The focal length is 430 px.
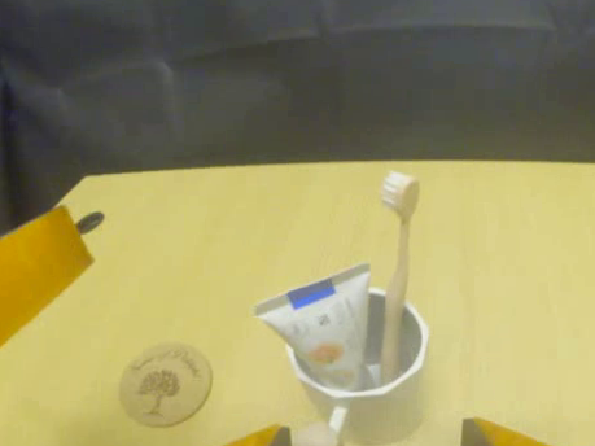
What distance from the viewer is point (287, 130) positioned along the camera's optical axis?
664 millimetres

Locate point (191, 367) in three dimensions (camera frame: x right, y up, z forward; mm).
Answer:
(-94, -135, 327)

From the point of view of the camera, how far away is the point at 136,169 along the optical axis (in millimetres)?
826

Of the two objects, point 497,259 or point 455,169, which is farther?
point 455,169

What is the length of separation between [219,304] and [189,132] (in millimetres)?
453

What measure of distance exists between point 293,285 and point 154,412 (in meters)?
0.18

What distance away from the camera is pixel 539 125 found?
19.88 inches

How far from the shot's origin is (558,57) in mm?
436

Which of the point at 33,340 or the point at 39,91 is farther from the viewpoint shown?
the point at 39,91

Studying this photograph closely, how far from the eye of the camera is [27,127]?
2.589ft

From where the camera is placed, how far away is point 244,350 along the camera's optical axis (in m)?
0.34

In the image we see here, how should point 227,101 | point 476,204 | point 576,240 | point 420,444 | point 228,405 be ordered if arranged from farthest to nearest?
point 227,101
point 476,204
point 576,240
point 228,405
point 420,444

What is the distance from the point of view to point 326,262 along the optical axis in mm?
412

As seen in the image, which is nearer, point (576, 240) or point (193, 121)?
point (576, 240)

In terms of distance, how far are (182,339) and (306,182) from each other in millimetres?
293

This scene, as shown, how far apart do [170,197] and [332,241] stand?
28.2 cm

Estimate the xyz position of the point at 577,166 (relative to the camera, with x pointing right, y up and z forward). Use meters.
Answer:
(0.378, 0.093, 0.474)

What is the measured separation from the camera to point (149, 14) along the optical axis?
0.61m

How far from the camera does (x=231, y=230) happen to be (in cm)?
49.3

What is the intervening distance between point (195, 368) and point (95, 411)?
0.11 meters

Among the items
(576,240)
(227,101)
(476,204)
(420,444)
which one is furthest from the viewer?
(227,101)

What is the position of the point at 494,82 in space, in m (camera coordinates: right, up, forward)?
(0.260, 0.223, 0.496)

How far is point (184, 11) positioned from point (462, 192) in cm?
54.2
